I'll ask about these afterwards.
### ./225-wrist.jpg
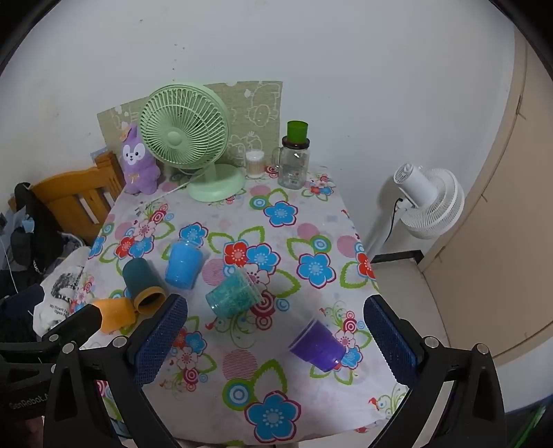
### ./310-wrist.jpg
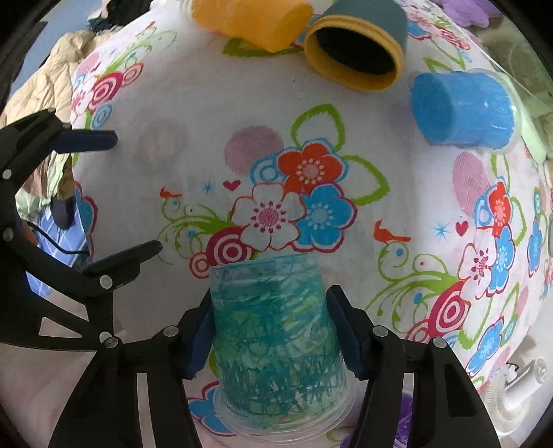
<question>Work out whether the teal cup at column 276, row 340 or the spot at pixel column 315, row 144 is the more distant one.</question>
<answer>The spot at pixel column 315, row 144 is the farther one.</answer>
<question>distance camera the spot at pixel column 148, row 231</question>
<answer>Somewhere near 129 millimetres.</answer>
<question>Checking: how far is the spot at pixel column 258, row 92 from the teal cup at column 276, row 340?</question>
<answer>Approximately 151 millimetres.</answer>
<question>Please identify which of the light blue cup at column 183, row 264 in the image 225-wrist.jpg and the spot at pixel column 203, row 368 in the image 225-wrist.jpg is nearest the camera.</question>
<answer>Closer: the spot at pixel column 203, row 368 in the image 225-wrist.jpg</answer>
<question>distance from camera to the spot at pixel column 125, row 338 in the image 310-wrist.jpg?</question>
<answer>The spot at pixel column 125, row 338 in the image 310-wrist.jpg sits about 134 millimetres away.</answer>
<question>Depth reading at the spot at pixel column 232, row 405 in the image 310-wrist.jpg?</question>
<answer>75 millimetres from the camera.</answer>
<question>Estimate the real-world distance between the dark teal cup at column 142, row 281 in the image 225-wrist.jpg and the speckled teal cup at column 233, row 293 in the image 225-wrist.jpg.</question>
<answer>About 179 millimetres, straight-line.</answer>
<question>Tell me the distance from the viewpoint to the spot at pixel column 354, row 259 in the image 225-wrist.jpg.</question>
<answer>About 441 millimetres from the camera.</answer>
